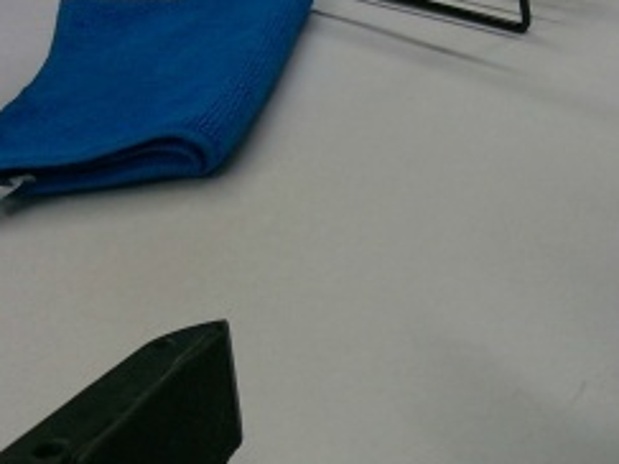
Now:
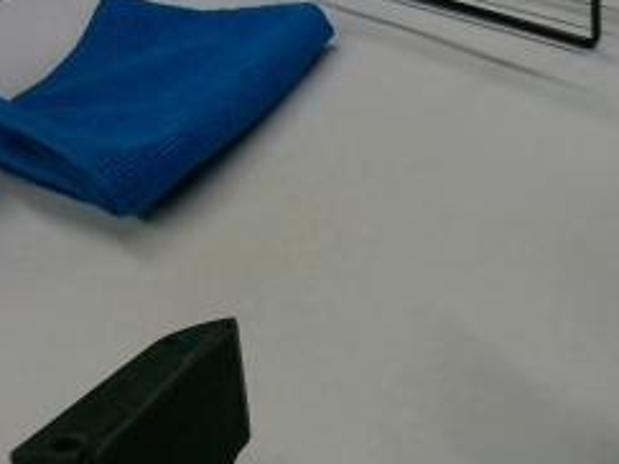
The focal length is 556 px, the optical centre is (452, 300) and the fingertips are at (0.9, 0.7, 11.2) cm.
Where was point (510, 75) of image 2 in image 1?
[449, 61]
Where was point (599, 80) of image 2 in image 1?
[536, 64]
